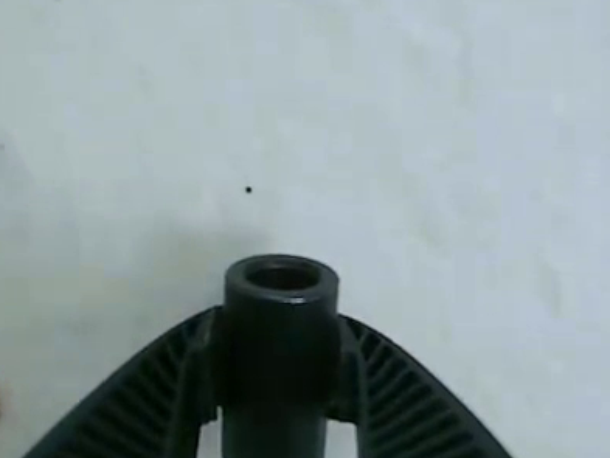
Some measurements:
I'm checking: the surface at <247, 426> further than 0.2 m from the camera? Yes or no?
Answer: no
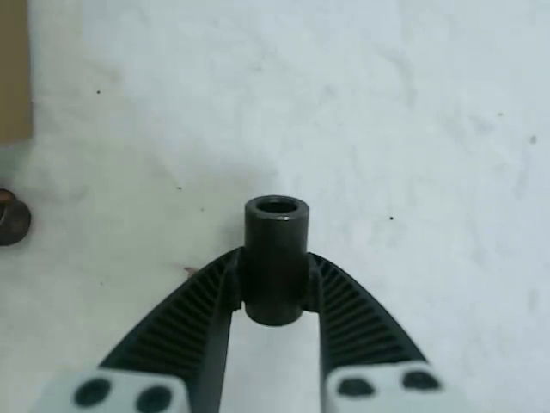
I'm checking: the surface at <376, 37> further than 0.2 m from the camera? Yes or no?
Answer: no
